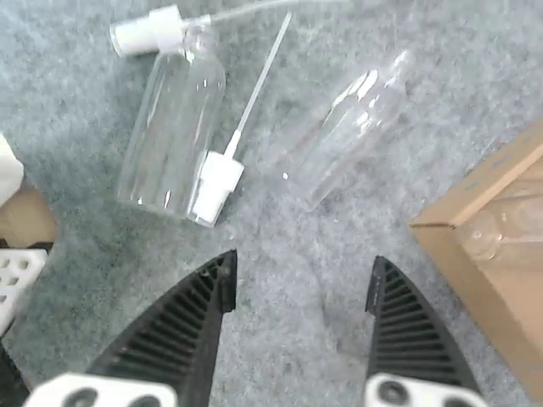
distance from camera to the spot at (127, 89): 23.5 cm
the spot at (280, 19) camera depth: 25.2 cm
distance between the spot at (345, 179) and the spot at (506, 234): 11.7 cm
